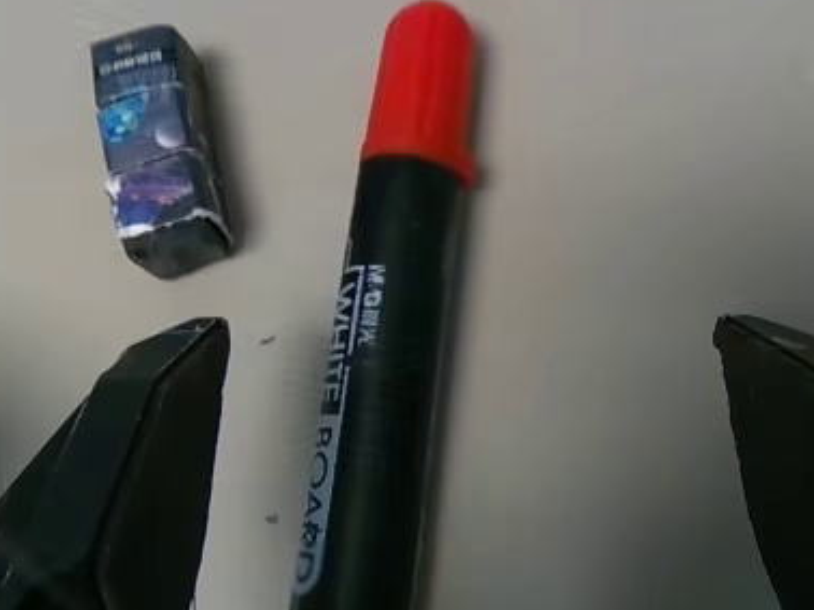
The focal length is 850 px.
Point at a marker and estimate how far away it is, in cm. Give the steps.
Pixel: (388, 343)
Opposite edges: (335, 325), (450, 343)
Size in pixels = √((450 - 335)² + (343 - 325)²) = 116 px
Physical size ≈ 1.9 cm
Distance = focal length · physical size / size in pixels = 850 · 1.9 / 116 = 13.9 cm
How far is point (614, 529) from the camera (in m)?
0.13
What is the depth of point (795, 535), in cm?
9.8
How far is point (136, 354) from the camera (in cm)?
10.7
